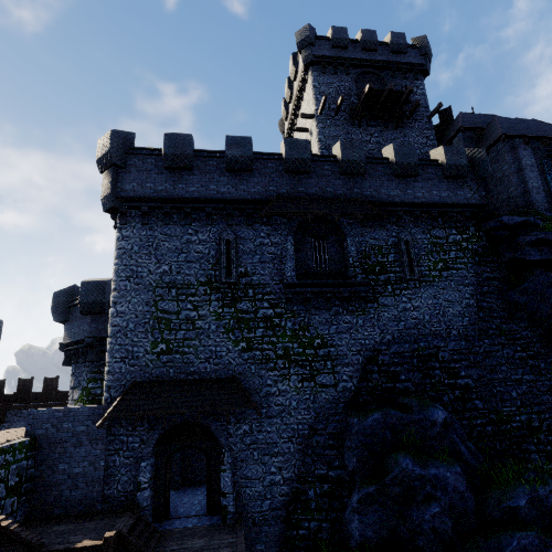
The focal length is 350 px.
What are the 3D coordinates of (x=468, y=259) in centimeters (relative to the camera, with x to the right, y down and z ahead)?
(1037, -85, 1882)

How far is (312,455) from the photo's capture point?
48.5 feet

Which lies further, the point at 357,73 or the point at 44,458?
the point at 357,73

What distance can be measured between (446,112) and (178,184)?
24.9m

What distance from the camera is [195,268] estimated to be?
16.8 metres

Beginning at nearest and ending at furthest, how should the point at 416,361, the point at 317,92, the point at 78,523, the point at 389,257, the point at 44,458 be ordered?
the point at 78,523 → the point at 44,458 → the point at 416,361 → the point at 389,257 → the point at 317,92

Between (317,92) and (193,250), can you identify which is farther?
(317,92)

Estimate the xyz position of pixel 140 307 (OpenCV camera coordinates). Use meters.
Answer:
(-6.06, 1.42, 15.95)

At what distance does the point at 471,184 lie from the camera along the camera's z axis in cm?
1981

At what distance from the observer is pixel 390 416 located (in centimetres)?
1358

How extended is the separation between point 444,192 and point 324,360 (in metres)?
11.5

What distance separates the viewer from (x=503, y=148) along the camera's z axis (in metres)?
21.5

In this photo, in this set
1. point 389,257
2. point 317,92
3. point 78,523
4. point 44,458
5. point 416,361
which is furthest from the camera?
point 317,92

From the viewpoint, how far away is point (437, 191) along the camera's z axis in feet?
63.6

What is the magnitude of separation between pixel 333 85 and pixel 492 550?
97.2ft

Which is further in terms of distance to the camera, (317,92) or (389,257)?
(317,92)

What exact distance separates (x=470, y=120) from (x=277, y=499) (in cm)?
2779

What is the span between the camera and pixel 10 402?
28.1 meters

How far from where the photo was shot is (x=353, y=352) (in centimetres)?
1655

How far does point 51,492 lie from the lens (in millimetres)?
13402

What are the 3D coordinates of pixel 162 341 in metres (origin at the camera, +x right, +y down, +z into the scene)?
(-4.98, 2.91, 15.63)

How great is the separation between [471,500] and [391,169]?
15.5 meters

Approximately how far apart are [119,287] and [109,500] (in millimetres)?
8551
